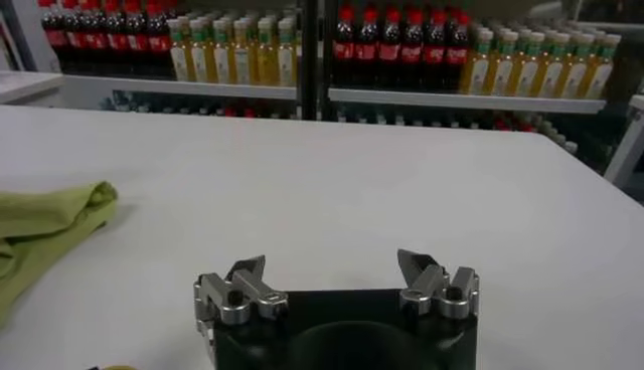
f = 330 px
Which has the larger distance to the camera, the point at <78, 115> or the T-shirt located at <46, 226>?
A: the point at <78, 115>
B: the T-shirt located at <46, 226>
A
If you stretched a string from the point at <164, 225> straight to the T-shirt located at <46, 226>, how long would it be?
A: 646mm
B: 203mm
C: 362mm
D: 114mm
D
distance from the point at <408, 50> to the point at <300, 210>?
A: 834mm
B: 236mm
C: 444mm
A
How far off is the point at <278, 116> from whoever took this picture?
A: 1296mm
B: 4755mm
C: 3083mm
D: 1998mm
A
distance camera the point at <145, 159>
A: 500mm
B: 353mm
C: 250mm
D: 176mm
A
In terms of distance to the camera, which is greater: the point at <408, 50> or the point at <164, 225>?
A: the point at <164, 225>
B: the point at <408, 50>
B
